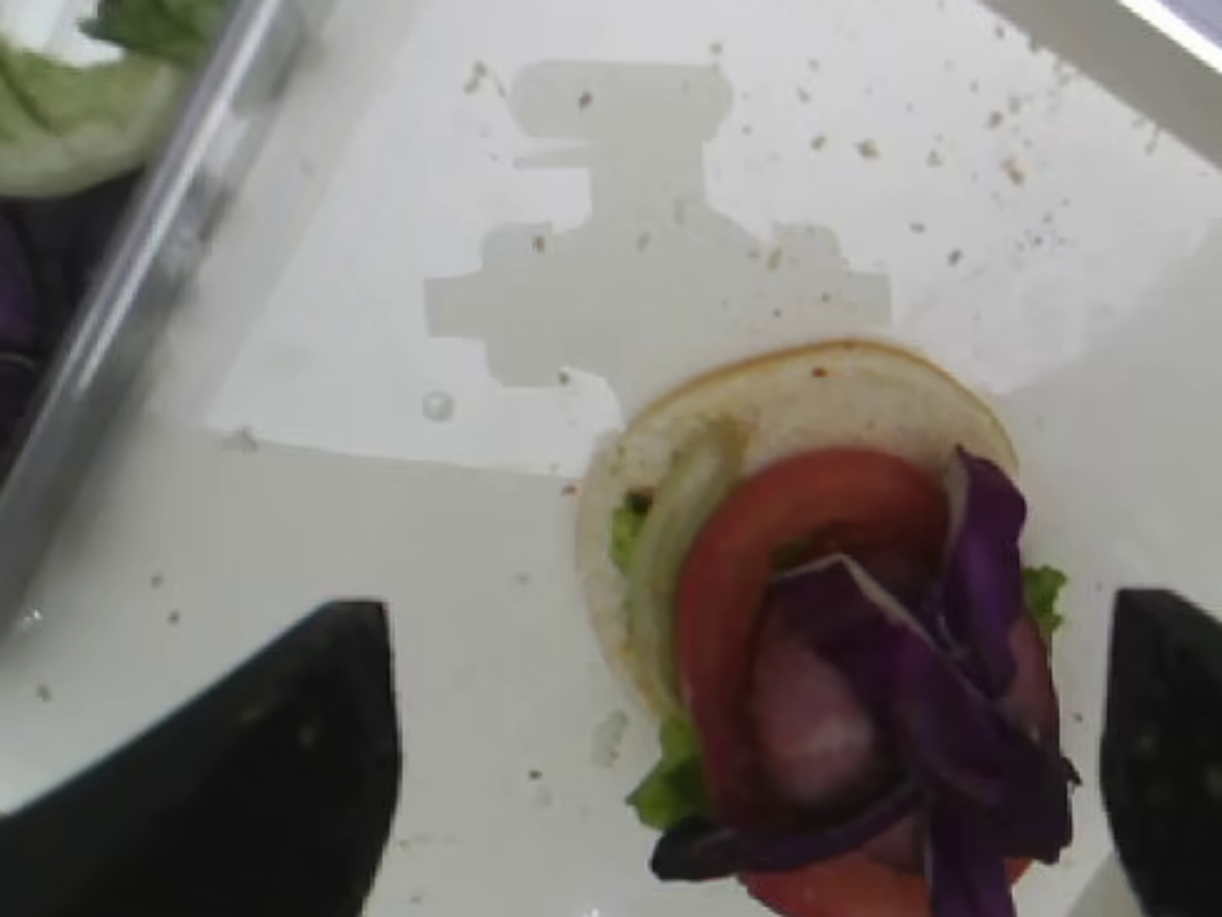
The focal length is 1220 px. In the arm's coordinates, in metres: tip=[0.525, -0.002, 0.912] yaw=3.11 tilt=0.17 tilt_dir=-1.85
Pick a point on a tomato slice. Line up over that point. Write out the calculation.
Tomato slice: pixel (795, 530)
Spot straight below the gripper: (720, 435)
Offset right in the image ~ 0.013 m
Offset up in the image ~ -0.016 m
Image right, in the arm's axes = (cos(yaw), sin(yaw)) = (cos(3.11), sin(3.11)) = (-1.000, 0.032)
Image up, in the arm's axes = (-sin(yaw), cos(yaw)) = (-0.032, -1.000)
Move = offset right * image right + offset up * image up = 0.013 * (-1.000, 0.032) + (-0.016) * (-0.032, -1.000) = (-0.012, 0.016) m
Target = tip + move = (0.525, -0.002) + (-0.012, 0.016) = (0.513, 0.014) m
Length of the move = sqrt((-0.012)**2 + 0.016**2) = 0.02000 m
Lined up to begin with (within 0.02 m)? 0.02000 >= 0.02, so no
